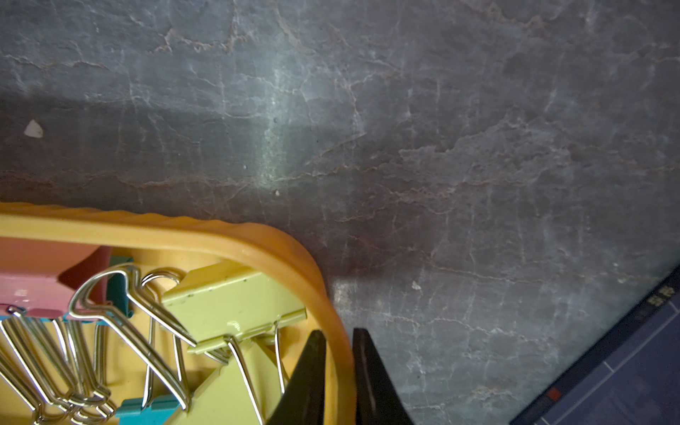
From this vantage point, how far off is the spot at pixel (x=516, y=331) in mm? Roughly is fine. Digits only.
148
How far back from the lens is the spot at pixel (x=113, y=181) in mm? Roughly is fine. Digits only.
129
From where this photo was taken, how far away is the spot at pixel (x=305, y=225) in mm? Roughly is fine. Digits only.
135
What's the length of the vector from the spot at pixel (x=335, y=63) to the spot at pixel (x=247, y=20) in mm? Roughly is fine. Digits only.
48
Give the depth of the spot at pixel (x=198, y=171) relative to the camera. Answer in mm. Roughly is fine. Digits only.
130
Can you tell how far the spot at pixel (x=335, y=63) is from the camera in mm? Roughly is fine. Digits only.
123
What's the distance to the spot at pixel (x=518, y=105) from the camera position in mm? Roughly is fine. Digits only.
129
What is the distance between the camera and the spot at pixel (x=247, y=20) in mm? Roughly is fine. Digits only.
120
